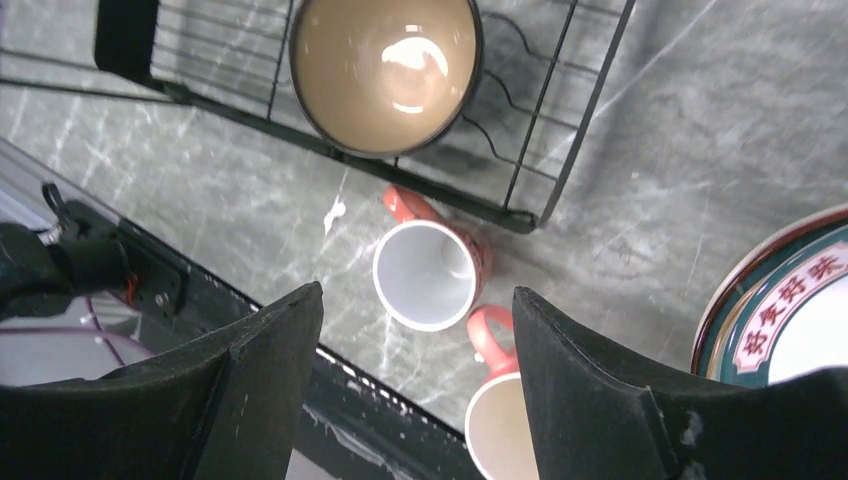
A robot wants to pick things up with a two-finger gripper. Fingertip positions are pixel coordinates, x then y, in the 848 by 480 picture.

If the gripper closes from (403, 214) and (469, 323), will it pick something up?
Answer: Yes

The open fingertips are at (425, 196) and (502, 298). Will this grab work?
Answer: Yes

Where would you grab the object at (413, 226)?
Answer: [[405, 209], [473, 324]]

